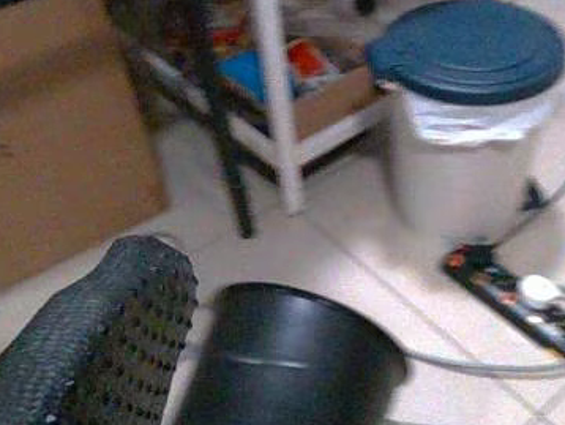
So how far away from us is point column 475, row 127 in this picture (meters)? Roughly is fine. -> Point column 475, row 127 appears at a camera distance of 0.79 meters.
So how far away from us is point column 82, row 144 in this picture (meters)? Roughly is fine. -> Point column 82, row 144 appears at a camera distance of 0.95 meters.
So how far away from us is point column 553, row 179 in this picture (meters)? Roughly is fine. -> Point column 553, row 179 appears at a camera distance of 1.06 meters.
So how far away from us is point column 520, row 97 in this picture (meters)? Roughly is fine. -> Point column 520, row 97 appears at a camera distance of 0.76 meters.
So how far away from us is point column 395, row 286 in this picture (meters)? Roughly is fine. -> Point column 395, row 286 appears at a camera distance of 0.94 meters.
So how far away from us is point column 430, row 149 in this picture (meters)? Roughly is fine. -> Point column 430, row 149 appears at a camera distance of 0.85 meters.
